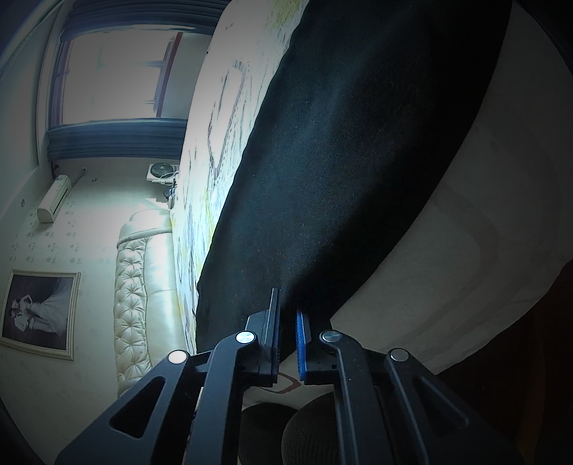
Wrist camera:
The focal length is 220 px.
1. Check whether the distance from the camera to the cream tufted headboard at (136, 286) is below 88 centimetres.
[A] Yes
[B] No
[B] No
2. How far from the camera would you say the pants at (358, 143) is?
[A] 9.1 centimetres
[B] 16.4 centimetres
[A] 9.1 centimetres
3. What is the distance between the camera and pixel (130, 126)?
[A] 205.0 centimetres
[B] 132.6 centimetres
[A] 205.0 centimetres
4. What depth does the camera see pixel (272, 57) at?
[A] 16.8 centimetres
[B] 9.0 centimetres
[A] 16.8 centimetres
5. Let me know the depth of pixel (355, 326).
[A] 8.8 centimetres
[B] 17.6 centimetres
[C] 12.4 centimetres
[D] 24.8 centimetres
[C] 12.4 centimetres
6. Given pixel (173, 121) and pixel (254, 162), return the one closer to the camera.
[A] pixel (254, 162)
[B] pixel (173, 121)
[A] pixel (254, 162)
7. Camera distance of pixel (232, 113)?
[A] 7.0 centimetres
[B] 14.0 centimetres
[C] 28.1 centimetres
[C] 28.1 centimetres
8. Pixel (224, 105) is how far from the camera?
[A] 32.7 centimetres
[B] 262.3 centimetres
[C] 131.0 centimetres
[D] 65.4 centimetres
[A] 32.7 centimetres
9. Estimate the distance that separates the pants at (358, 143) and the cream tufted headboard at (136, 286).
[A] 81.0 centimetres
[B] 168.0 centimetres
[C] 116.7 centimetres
[B] 168.0 centimetres
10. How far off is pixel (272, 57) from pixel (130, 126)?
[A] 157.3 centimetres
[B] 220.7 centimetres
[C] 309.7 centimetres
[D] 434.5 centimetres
[C] 309.7 centimetres
